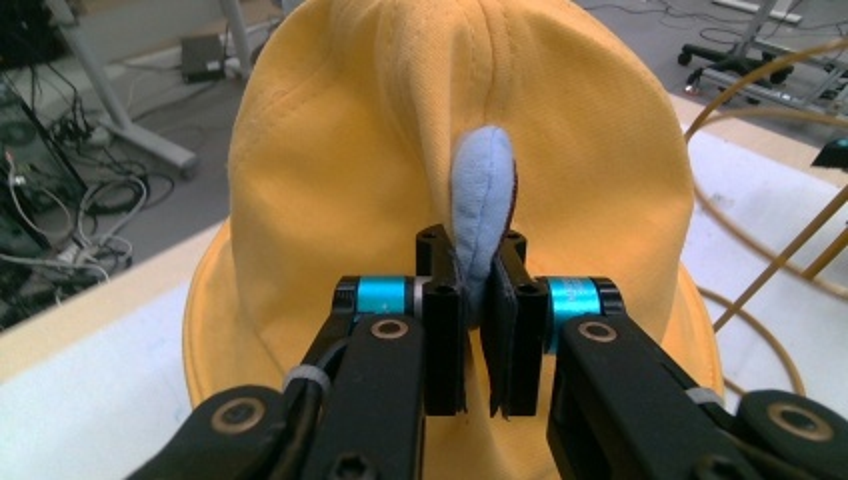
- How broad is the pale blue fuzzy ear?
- 0.013 metres
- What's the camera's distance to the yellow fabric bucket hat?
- 0.133 metres
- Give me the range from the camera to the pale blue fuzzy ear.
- 0.101 metres
